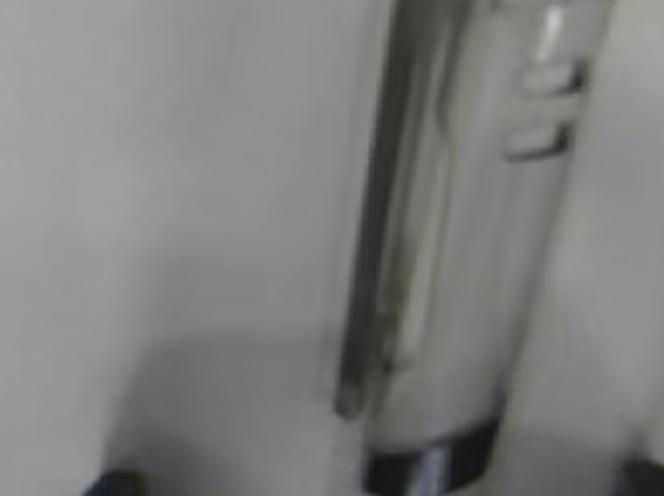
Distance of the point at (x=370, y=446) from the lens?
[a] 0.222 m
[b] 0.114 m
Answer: b
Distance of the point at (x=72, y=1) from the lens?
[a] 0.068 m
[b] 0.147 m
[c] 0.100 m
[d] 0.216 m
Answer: c
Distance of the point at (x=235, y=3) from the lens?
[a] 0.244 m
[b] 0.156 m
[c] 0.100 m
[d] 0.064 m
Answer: c
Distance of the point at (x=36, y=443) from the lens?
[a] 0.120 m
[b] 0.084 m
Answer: a
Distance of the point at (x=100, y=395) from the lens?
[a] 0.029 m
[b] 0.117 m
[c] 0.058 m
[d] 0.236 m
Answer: b
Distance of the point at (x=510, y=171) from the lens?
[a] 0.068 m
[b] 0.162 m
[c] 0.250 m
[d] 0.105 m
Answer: d
